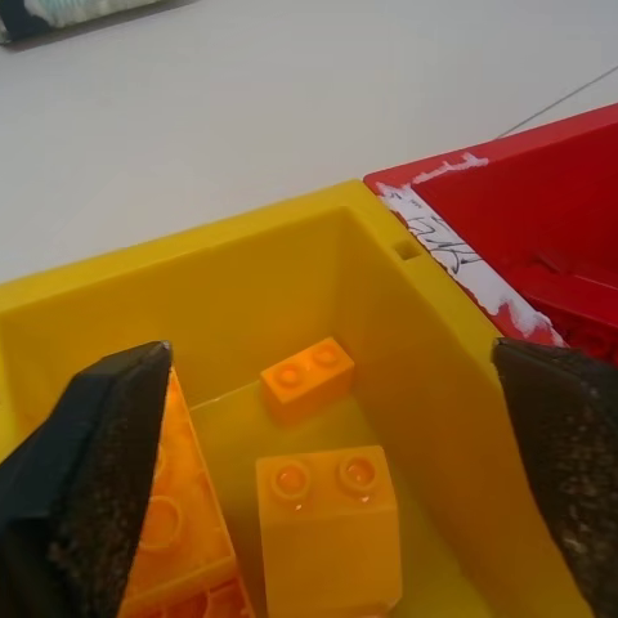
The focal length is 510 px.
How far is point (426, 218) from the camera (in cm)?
14.9
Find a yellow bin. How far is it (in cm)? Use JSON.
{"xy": [202, 277], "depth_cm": 14.5}
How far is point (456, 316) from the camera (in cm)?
12.5
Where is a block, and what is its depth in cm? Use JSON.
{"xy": [327, 527], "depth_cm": 12.6}
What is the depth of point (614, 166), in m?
0.189
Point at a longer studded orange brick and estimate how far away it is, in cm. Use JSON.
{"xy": [173, 534], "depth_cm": 12.2}
